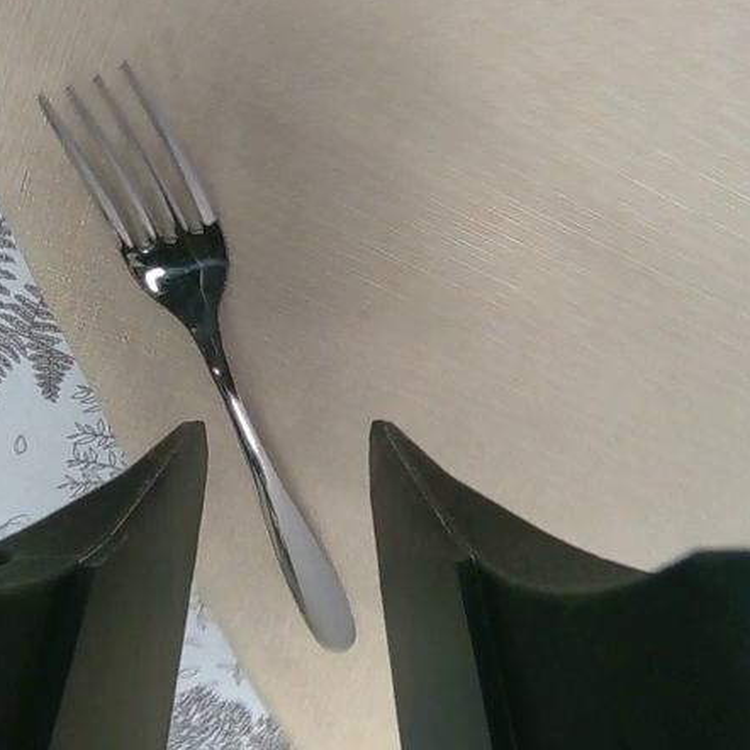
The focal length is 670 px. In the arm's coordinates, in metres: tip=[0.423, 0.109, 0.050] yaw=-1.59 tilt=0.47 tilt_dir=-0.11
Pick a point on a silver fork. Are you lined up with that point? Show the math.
Silver fork: at (207, 343)
Spot straight below the gripper: (281, 366)
Error right in the picture ≈ -0.020 m
Error up in the picture ≈ 0.008 m
Picture right, in the arm's axes = (cos(yaw), sin(yaw)) = (cos(-1.59), sin(-1.59)) = (-0.019, -1.000)
Picture up, in the arm's axes = (-sin(yaw), cos(yaw)) = (1.000, -0.019)
Move = error right * picture right + error up * picture up = -0.020 * (-0.019, -1.000) + 0.008 * (1.000, -0.019) = (0.008, 0.020) m
Target = tip + move = (0.423, 0.109) + (0.008, 0.020) = (0.431, 0.129) m
Distance to move = sqrt(0.008^2 + 0.020^2) = 0.022 m
Lined up (within 0.02 m)? 0.022 >= 0.02, so no
